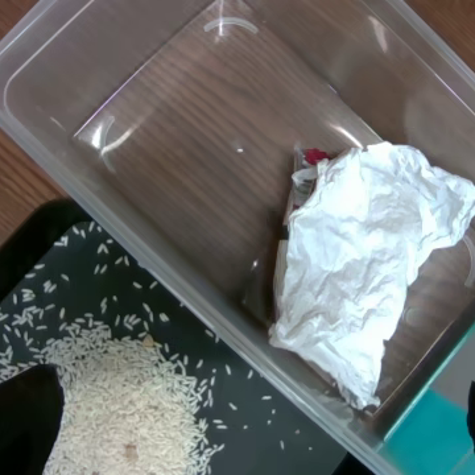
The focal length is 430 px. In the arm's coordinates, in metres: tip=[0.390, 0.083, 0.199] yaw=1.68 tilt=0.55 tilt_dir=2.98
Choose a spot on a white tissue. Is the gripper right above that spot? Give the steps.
White tissue: pixel (388, 210)
Where the gripper would land: (227, 324)
Gap right in the image ≈ 0.106 m
Gap up in the image ≈ 0.065 m
Image right, in the arm's axes = (cos(yaw), sin(yaw)) = (cos(1.68), sin(1.68)) = (-0.109, 0.994)
Image up, in the arm's axes = (-sin(yaw), cos(yaw)) = (-0.994, -0.109)
Move = gap right × image right + gap up × image up = 0.106 × (-0.109, 0.994) + 0.065 × (-0.994, -0.109) = (-0.076, 0.098) m
Target = tip + move = (0.390, 0.083) + (-0.076, 0.098) = (0.314, 0.181) m
Length of the move = √((-0.076)² + 0.098²) = 0.124 m
Lined up (within 0.02 m)? 0.124 ≥ 0.02, so no
